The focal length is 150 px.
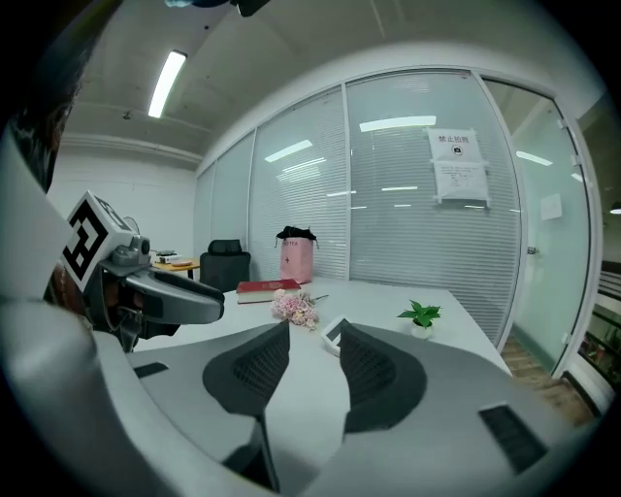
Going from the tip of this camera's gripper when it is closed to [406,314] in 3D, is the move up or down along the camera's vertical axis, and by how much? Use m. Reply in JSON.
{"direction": "down", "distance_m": 0.115}

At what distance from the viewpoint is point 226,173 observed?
1787 millimetres

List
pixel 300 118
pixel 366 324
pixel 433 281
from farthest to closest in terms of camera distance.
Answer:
1. pixel 300 118
2. pixel 433 281
3. pixel 366 324

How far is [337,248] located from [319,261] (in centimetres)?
16.9

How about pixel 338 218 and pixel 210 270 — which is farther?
pixel 210 270

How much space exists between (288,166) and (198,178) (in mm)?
2753

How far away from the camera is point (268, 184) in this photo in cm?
133.1

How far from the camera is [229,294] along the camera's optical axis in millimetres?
639

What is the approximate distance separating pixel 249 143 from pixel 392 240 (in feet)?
6.32

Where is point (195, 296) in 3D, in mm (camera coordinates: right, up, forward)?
(-110, -42, 112)

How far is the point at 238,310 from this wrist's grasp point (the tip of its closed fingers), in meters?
0.51

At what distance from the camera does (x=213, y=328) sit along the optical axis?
35.8 cm

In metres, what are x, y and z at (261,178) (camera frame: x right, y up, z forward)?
(-0.544, 0.764, 1.386)

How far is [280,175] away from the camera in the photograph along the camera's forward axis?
1.25m

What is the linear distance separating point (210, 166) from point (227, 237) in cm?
163.8

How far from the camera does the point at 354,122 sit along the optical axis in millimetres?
881

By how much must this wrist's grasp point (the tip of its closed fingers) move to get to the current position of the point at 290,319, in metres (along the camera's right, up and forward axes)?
(-0.067, -0.164, 0.331)

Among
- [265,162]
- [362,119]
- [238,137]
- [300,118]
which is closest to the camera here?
[362,119]

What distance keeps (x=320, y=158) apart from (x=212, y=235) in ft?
6.49

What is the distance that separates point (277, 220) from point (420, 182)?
3.701 feet

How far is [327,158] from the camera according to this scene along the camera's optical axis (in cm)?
100.3

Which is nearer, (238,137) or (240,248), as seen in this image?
(240,248)

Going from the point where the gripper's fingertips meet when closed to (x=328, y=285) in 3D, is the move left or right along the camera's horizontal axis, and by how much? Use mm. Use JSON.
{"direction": "right", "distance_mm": 91}

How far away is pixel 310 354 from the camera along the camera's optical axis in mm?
296

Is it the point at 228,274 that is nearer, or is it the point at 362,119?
the point at 362,119

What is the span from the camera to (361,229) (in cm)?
92.2

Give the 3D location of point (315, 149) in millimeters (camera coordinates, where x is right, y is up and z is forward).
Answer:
(16, 833, 1050)
